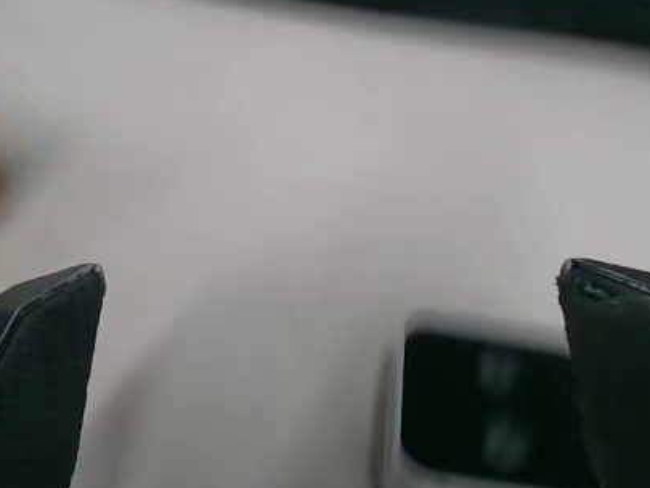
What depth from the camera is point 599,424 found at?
9.1 centimetres

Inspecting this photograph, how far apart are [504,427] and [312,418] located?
44 mm

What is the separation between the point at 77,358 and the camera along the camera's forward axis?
8.8cm

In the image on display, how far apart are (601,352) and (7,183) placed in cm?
19.1

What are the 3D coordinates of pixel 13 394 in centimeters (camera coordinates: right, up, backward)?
(-3.4, -1.6, -6.6)

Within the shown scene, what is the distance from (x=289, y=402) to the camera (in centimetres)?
15.2

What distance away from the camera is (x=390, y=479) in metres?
0.126

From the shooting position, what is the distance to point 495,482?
0.117 m

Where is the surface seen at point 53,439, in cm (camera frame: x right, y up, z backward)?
(-3.4, -2.4, -7.6)

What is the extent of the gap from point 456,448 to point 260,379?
0.173ft

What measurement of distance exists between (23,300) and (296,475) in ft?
0.269

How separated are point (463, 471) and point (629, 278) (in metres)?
0.050

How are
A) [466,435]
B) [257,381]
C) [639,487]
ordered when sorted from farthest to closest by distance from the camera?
1. [257,381]
2. [466,435]
3. [639,487]

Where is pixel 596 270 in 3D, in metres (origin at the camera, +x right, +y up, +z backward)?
(0.039, -0.004, -0.095)

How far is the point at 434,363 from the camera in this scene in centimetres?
13.8

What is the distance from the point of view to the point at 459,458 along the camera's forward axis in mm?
121

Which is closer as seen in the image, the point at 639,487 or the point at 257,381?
the point at 639,487

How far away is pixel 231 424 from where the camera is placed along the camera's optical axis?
145 millimetres

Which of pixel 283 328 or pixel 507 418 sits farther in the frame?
pixel 283 328

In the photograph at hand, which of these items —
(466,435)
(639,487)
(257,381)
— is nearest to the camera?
(639,487)

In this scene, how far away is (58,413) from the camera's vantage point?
0.078 meters
